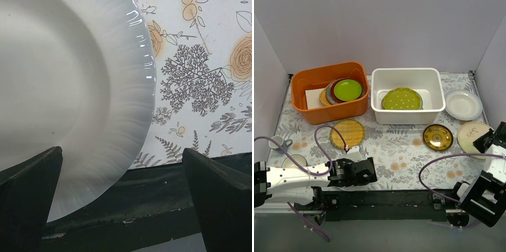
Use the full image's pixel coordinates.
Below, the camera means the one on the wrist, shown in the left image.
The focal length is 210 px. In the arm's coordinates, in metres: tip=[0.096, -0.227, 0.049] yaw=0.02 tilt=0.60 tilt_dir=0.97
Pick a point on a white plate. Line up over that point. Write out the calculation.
White plate: at (39, 79)
Spot straight below the gripper: (121, 152)
Offset right in the image ≈ -0.049 m
Offset up in the image ≈ 0.052 m
Image right, in the arm's axes = (cos(yaw), sin(yaw)) = (cos(0.02), sin(0.02)) = (1.000, 0.020)
Image up, in the arm's axes = (-sin(yaw), cos(yaw)) = (-0.020, 1.000)
Move = offset right × image right + offset up × image up = -0.049 × (1.000, 0.020) + 0.052 × (-0.020, 1.000) = (-0.050, 0.051) m
Goal = tip + move = (0.096, -0.227) + (-0.050, 0.051) = (0.046, -0.176) m
Length of the move = √((-0.050)² + 0.051²) = 0.071 m
Lined up before moving (within 0.02 m)? 0.071 ≥ 0.02, so no
